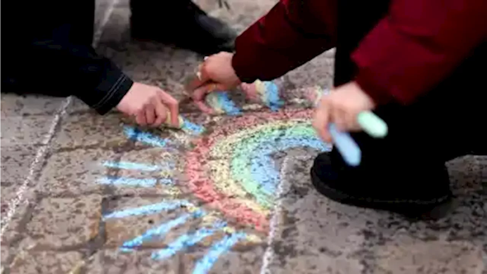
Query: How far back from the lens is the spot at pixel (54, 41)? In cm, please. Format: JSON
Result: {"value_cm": 290.4}
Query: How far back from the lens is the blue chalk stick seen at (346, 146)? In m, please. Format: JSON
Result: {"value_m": 2.266}
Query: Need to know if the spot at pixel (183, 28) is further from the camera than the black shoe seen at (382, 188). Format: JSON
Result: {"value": true}
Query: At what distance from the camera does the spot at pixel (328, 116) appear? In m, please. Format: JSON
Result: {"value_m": 2.277}
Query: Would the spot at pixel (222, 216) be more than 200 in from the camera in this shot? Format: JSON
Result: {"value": false}
